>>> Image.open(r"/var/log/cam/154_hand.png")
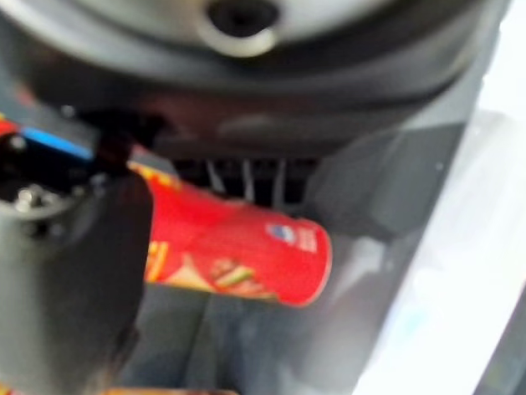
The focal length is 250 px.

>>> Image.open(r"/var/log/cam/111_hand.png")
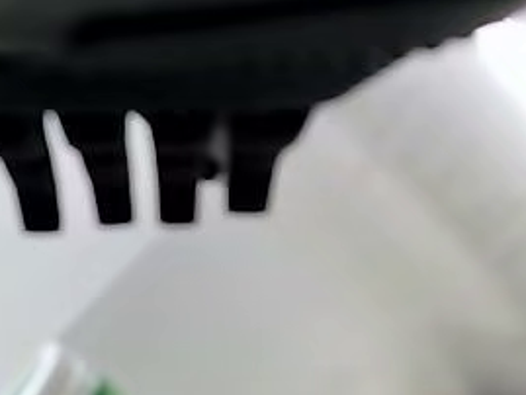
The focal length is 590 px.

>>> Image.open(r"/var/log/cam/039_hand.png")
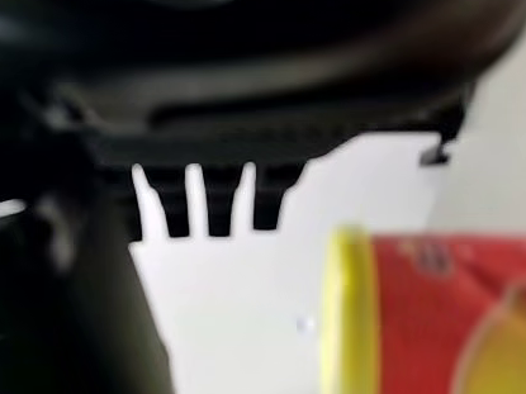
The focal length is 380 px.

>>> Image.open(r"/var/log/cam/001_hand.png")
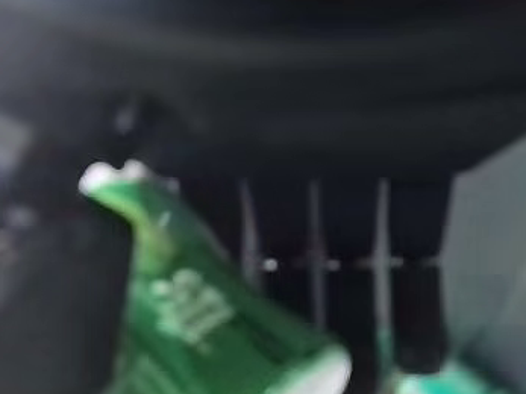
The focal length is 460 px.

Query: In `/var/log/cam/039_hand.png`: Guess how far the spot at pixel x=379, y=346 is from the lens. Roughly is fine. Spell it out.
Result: Twelve centimetres.
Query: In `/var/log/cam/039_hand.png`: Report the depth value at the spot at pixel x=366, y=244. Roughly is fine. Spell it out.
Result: Thirteen centimetres.
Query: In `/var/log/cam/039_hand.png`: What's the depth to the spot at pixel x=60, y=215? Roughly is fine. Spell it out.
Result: Seven centimetres.
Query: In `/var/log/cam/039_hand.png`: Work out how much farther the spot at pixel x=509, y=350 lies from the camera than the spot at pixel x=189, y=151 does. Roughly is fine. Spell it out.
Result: Four centimetres.
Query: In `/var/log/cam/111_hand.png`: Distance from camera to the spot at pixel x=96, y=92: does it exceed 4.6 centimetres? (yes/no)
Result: Yes.
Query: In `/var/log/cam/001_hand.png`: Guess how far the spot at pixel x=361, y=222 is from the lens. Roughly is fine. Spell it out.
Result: Ten centimetres.
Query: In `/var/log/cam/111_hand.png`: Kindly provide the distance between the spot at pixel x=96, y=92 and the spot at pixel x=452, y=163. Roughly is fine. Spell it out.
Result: Nineteen centimetres.
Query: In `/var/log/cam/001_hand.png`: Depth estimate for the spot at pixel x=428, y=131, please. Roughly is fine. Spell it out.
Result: Seven centimetres.
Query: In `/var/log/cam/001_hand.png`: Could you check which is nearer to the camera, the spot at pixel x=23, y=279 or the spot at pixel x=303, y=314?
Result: The spot at pixel x=23, y=279.
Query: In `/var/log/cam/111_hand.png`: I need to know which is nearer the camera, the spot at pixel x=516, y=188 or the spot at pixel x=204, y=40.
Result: The spot at pixel x=204, y=40.
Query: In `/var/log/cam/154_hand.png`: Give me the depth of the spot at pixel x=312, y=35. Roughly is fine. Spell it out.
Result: Four centimetres.
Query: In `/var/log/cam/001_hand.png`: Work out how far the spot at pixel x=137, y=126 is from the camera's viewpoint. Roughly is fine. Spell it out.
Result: Seven centimetres.
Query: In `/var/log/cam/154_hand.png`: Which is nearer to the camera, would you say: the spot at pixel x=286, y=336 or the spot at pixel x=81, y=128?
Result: The spot at pixel x=81, y=128.
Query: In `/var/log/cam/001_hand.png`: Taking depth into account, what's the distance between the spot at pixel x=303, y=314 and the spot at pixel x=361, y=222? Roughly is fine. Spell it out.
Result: Three centimetres.
